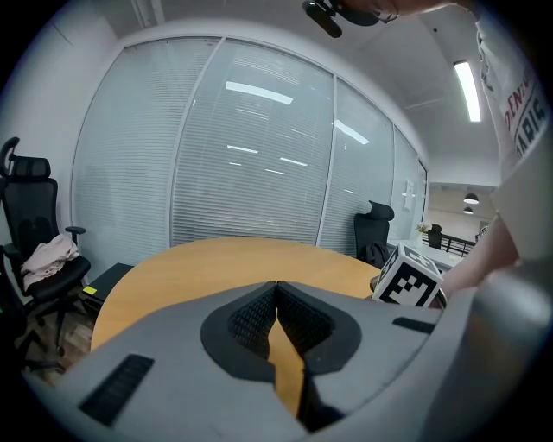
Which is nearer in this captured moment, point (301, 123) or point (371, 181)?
point (301, 123)

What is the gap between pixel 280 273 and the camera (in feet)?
1.462

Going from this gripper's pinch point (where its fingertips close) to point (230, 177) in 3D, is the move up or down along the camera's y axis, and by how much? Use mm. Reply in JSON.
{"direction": "up", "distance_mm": 315}

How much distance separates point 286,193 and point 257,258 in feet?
1.708

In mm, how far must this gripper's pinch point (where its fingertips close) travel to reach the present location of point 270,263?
423

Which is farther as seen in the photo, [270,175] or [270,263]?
[270,175]

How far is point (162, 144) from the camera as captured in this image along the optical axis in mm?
600

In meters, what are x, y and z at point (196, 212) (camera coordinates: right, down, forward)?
(-0.493, -0.039, 0.742)

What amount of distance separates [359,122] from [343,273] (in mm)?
1442

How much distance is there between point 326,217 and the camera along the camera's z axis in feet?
3.411

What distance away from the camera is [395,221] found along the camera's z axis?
1.470m

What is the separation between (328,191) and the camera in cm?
100.6

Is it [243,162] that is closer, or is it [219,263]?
[219,263]

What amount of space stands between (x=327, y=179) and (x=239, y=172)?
0.679 meters

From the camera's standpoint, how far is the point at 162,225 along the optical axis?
684 millimetres

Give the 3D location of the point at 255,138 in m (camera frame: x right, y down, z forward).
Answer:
(-0.133, -0.531, 0.772)

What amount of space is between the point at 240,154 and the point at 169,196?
517mm

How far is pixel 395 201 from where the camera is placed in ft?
4.577

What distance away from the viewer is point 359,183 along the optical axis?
1.109 metres

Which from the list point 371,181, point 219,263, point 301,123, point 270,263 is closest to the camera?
point 219,263

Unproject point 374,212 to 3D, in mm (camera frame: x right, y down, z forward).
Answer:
(883, -56, 1001)

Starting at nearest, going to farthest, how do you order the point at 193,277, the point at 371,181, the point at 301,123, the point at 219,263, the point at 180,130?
1. the point at 193,277
2. the point at 219,263
3. the point at 180,130
4. the point at 301,123
5. the point at 371,181

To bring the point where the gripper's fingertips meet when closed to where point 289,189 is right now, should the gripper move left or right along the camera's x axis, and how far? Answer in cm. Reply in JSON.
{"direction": "right", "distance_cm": 9.3}

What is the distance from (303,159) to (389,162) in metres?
1.284

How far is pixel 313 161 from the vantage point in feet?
3.026

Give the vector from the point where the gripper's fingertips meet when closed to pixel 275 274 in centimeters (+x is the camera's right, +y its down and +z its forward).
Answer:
(-0.9, 13.9, 32.4)

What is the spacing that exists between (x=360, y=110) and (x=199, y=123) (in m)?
1.541
